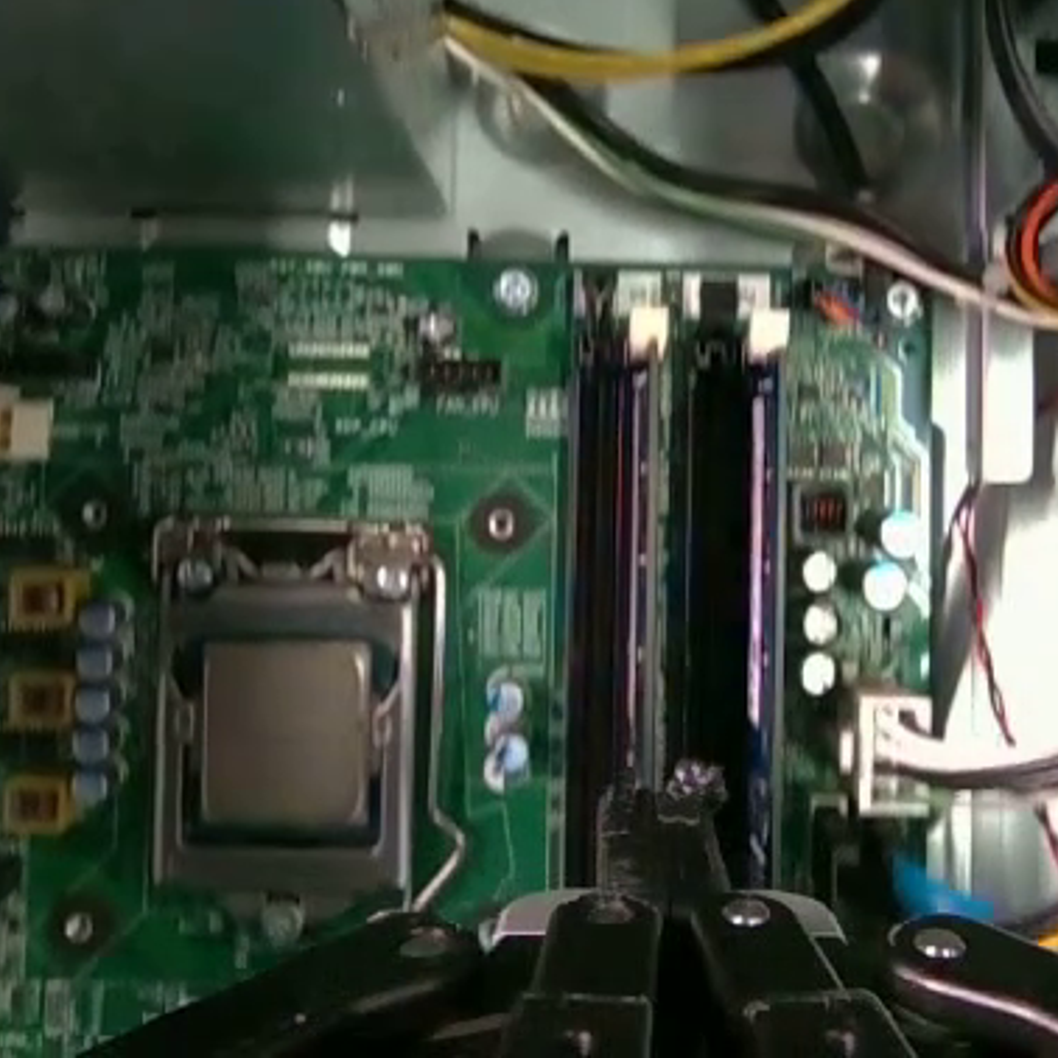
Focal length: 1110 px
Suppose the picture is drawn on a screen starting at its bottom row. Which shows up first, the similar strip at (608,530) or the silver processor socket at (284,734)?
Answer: The silver processor socket.
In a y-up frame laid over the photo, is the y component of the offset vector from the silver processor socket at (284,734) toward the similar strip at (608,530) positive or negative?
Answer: Positive.
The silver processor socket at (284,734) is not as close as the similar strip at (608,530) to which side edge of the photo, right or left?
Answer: Right.
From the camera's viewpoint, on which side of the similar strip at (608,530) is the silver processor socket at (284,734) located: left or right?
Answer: Left.
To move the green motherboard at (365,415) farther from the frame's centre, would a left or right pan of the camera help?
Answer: Right.
